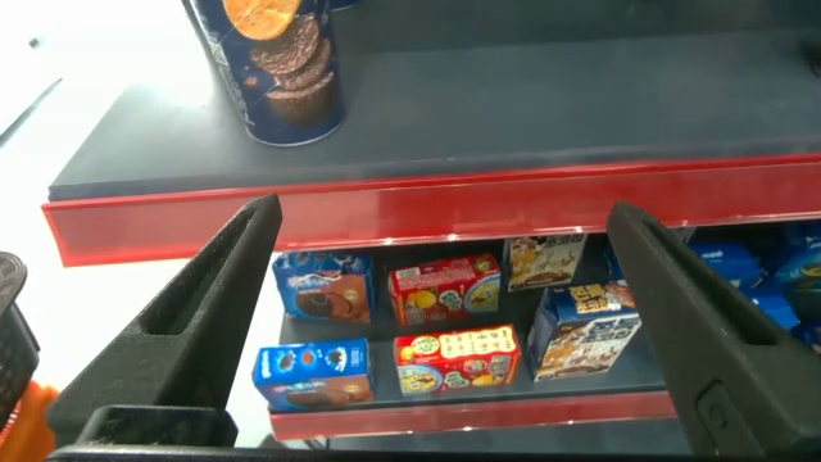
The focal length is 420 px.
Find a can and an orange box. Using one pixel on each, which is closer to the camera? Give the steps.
Can: pixel (270, 36), depth ≈ 20.1 cm
Orange box: pixel (466, 358), depth ≈ 49.3 cm
Depths: 20.1 < 49.3
Answer: can
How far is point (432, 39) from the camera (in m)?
0.331
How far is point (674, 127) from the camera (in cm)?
25.1
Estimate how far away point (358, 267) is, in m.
0.557
